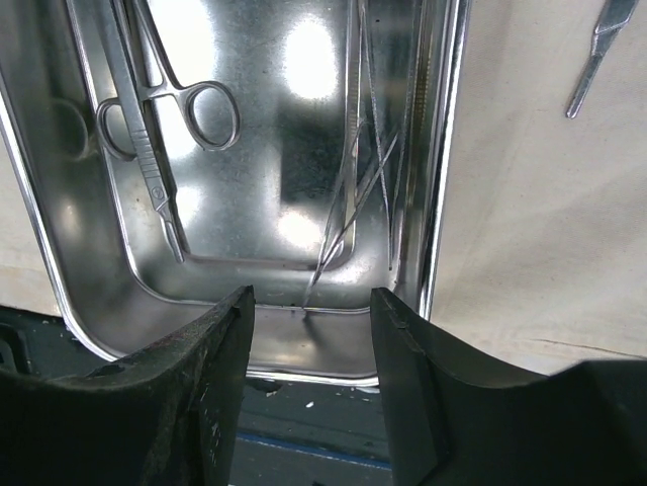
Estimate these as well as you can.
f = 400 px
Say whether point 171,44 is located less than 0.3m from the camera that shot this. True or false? True
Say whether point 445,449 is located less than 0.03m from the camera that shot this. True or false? False
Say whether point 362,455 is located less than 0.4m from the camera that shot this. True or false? True
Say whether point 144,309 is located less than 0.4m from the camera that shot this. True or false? True
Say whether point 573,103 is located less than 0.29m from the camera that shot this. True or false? True
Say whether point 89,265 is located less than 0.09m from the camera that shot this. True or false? False
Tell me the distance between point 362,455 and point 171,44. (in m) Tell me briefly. ~0.256m
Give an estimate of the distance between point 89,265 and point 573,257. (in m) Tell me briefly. It's about 0.226m.
